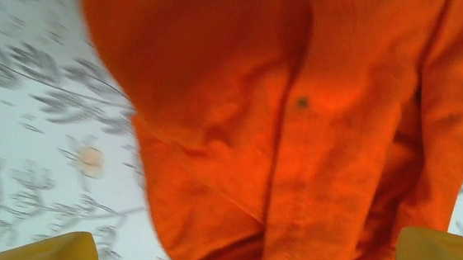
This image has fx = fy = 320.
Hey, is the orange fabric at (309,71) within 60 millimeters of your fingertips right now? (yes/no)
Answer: No.
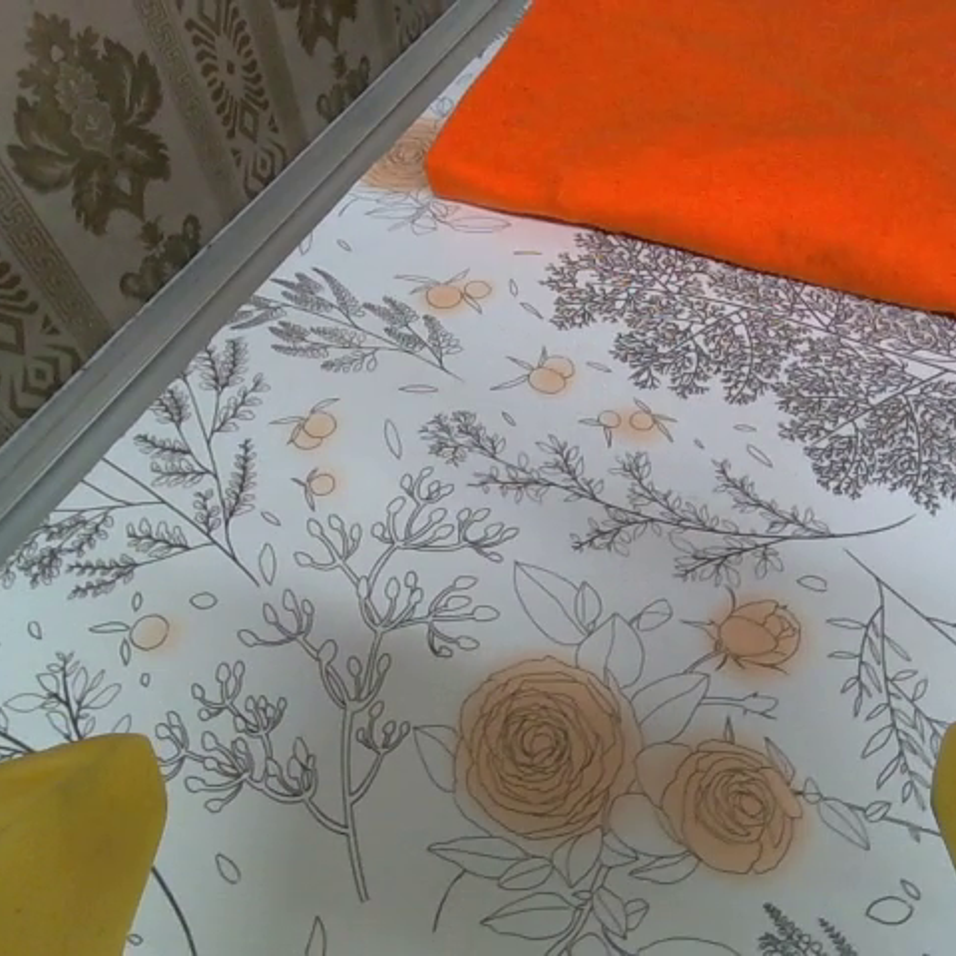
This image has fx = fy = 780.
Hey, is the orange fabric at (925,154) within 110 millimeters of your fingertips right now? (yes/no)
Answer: No.
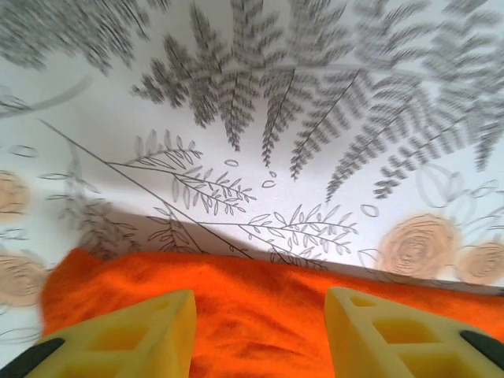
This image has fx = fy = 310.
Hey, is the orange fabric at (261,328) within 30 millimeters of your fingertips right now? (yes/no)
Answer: No.
